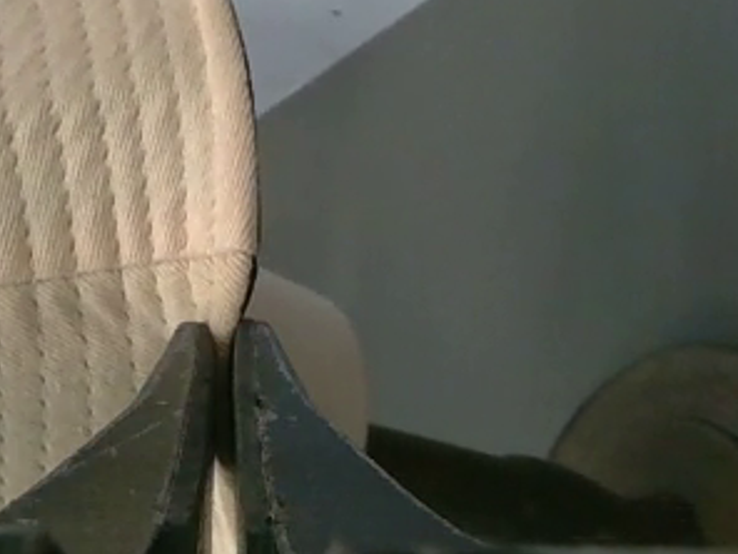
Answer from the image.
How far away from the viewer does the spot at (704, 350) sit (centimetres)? 40 centimetres.
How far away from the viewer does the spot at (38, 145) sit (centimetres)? 15 centimetres.
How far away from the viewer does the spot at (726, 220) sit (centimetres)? 44 centimetres.
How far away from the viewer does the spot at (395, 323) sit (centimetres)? 61 centimetres.
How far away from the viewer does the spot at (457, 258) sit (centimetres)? 58 centimetres.
